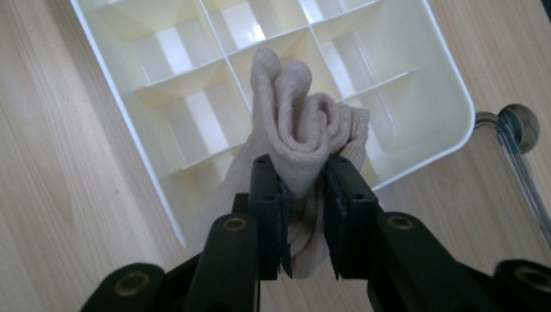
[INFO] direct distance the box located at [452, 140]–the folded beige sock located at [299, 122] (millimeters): 154
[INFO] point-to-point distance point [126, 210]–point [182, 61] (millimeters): 126
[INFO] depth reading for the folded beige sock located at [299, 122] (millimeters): 91
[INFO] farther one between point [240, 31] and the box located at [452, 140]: point [240, 31]
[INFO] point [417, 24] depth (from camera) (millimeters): 201
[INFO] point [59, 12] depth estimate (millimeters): 224
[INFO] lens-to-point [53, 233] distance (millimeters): 213
